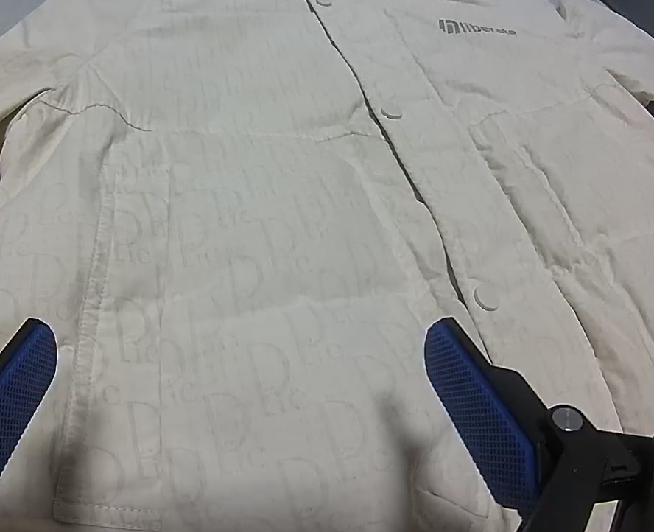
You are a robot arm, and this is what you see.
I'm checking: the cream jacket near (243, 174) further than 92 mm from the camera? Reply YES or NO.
YES.
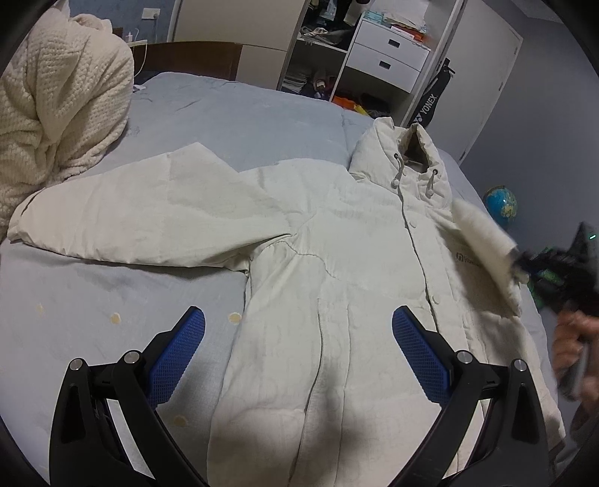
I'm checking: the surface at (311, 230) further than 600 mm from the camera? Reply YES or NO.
NO.
